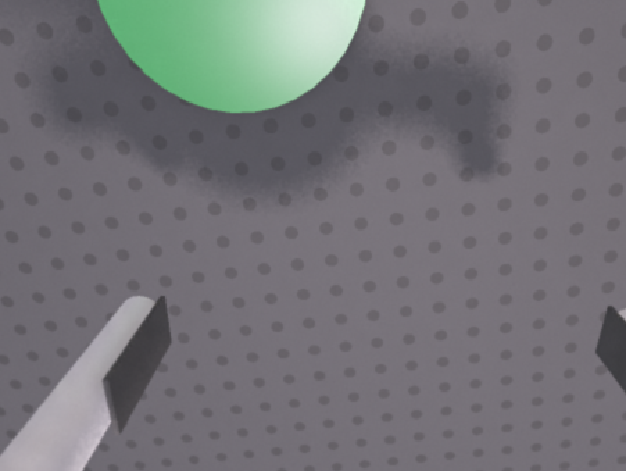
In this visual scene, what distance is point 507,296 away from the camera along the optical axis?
216 mm

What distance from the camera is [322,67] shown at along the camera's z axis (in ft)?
0.60

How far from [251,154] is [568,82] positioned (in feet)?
0.39

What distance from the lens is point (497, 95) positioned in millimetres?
188

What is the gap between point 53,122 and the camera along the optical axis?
0.661ft

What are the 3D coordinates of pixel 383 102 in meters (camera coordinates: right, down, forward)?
(0.026, -0.048, 0.191)

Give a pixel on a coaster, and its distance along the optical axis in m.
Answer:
[232, 11], 0.180 m

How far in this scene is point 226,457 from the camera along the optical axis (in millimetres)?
257

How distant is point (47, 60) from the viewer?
0.635ft

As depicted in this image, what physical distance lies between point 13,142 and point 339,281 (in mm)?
136

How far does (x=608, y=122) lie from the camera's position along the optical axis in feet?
0.62

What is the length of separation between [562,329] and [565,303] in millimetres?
13

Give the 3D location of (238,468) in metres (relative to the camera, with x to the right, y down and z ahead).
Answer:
(-0.038, 0.119, 0.260)

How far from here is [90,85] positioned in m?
0.20

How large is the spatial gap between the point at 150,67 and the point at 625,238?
0.19m
